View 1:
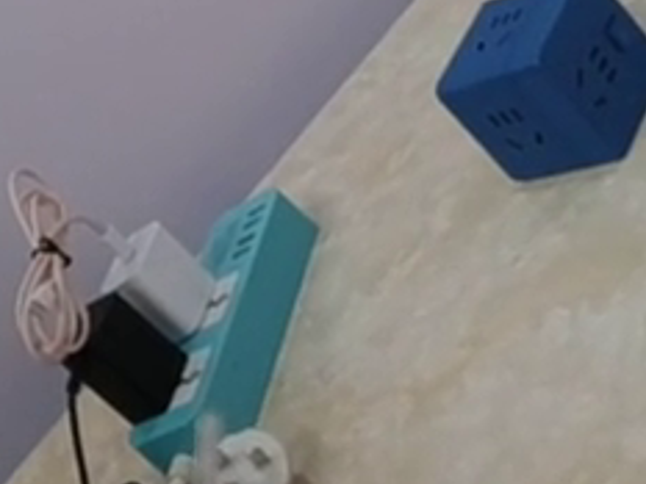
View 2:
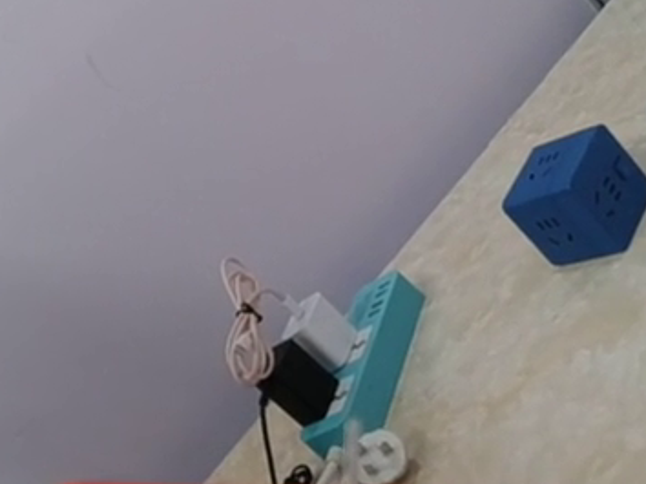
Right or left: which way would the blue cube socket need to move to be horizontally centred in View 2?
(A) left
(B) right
(A) left
